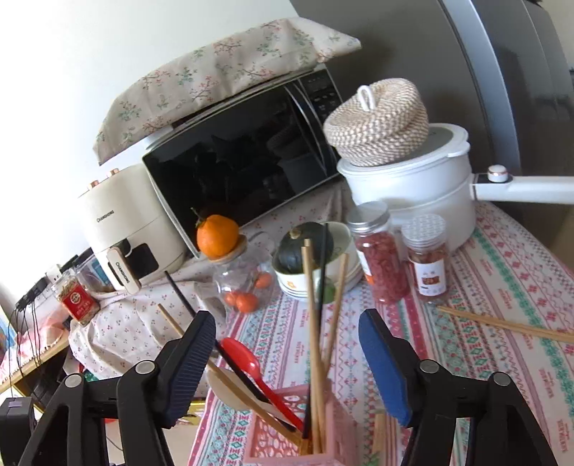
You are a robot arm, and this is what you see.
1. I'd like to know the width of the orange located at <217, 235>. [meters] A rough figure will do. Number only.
0.08
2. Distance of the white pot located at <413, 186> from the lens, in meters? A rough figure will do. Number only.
0.33
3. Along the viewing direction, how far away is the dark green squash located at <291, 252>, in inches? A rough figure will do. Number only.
17
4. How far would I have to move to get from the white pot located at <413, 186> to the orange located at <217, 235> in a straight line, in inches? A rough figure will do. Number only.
13
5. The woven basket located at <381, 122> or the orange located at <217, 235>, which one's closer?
woven basket
